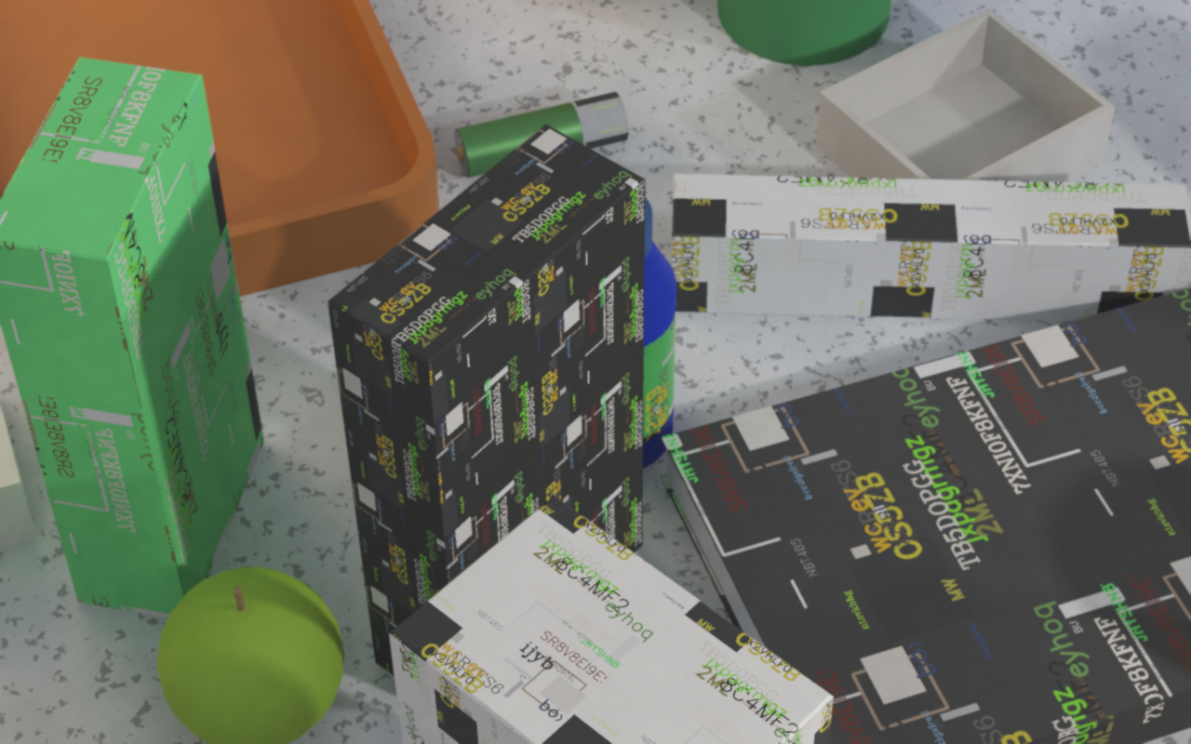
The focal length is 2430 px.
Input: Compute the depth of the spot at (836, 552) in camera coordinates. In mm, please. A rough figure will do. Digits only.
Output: 848
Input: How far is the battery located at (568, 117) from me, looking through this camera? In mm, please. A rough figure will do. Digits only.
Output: 1005
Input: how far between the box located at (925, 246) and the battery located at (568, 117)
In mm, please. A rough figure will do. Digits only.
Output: 169
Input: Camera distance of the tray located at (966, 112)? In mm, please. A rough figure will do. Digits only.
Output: 1030
